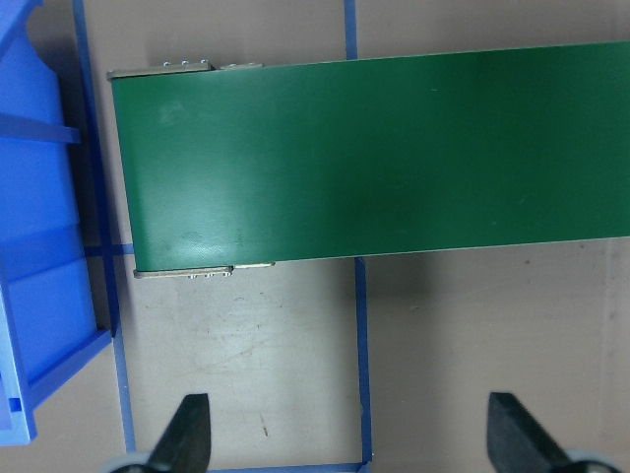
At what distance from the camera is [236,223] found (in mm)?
361

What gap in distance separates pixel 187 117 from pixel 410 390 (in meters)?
0.329

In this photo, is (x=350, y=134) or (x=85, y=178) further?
(x=85, y=178)

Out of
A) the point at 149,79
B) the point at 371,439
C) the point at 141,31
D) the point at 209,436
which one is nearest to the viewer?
the point at 209,436

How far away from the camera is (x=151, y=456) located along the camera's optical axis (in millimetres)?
112

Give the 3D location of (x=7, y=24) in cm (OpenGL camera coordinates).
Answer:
(-22.5, 15.5, -32.8)

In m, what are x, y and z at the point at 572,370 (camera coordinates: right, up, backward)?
(0.254, -0.131, -0.454)

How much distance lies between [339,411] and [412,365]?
0.088m

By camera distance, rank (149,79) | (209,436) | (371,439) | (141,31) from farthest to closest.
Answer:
(371,439)
(141,31)
(149,79)
(209,436)

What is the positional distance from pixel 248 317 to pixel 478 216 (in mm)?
232

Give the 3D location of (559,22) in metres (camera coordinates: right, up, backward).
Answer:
(0.216, 0.193, -0.405)

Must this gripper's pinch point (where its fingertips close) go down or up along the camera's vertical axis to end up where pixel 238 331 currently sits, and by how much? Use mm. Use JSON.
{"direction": "down", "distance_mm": 33}

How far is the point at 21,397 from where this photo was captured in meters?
0.307

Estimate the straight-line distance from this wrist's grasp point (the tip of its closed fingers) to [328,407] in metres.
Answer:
0.318

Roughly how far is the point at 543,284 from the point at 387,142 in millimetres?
220

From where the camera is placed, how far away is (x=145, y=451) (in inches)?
18.26

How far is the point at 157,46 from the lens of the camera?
16.01 inches

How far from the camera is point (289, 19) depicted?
40.4 cm

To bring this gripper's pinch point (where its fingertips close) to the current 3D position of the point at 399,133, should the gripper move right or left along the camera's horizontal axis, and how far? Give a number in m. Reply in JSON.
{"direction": "right", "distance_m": 0.051}

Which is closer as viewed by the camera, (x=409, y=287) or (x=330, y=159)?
(x=330, y=159)

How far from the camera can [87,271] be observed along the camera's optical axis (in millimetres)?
432

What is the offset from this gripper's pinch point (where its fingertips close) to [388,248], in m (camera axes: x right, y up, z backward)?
(0.044, 0.049, -0.205)

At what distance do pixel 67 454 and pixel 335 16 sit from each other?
501mm

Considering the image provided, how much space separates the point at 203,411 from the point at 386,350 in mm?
334

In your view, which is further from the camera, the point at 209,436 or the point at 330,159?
the point at 330,159

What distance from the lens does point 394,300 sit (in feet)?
1.449

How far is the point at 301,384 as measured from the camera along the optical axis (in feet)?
1.490
